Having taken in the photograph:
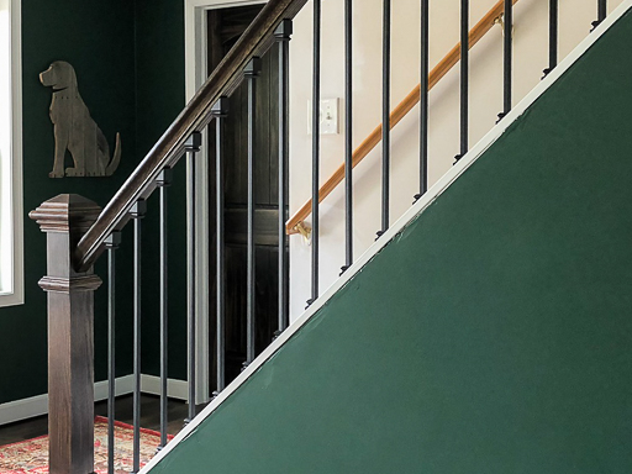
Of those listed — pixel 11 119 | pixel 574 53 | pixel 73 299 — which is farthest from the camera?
pixel 11 119

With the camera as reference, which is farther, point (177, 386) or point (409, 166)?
point (177, 386)

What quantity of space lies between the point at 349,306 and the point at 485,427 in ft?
1.19

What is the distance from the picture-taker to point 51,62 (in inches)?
203

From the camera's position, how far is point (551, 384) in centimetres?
191

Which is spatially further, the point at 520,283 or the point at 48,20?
the point at 48,20

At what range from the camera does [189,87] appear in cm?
537

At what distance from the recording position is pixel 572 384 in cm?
189

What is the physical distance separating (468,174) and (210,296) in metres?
3.58

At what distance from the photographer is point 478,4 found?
3.27m

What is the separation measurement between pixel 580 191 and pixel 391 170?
1531 mm

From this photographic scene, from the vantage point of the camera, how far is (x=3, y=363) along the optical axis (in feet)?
16.2

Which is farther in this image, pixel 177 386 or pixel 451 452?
pixel 177 386

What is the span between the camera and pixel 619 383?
1.85 metres

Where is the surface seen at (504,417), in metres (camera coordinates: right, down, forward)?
(0.34, 0.33, 1.96)

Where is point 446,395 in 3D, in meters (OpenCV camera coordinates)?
(0.25, 0.30, 2.03)

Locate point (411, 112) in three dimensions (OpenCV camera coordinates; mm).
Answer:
(292, -381, 3349)

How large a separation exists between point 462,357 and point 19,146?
3471mm

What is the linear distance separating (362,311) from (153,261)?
365 centimetres

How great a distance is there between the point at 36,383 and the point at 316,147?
11.0 ft

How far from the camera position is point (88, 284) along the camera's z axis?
2.74m

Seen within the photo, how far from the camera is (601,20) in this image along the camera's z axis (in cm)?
190

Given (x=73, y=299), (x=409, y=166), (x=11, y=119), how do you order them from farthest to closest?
(x=11, y=119), (x=409, y=166), (x=73, y=299)
